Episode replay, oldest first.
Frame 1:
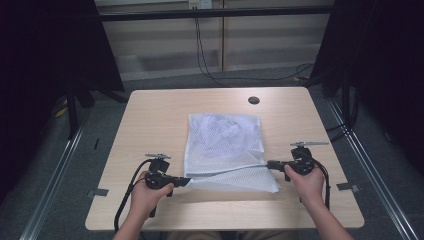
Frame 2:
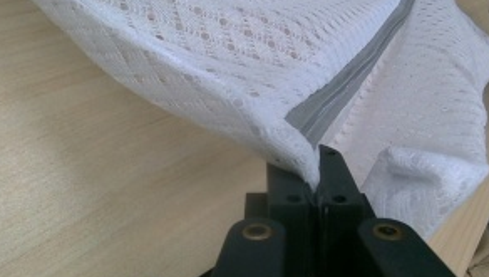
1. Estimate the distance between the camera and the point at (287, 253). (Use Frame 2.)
About 0.078 m.
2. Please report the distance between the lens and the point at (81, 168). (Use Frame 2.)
About 0.128 m.
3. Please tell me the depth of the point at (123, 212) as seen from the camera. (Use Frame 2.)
About 0.130 m.
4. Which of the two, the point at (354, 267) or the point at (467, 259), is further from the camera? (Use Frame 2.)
The point at (467, 259).
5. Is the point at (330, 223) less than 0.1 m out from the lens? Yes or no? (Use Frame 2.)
Yes.
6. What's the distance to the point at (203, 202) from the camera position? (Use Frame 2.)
About 0.148 m.
